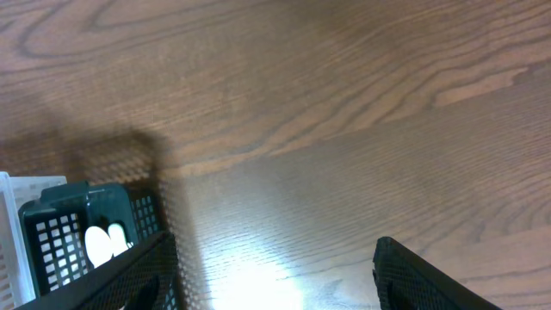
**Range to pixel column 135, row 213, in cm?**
31.4 cm or so.

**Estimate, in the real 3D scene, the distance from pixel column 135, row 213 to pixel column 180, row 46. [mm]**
It's about 224 mm.

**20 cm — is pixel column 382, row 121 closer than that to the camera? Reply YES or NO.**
NO

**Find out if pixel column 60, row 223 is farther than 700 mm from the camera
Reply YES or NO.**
NO

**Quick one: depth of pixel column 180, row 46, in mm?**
It's 379 mm away.

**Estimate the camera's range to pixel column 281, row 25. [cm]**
Maybe 36.9 cm.

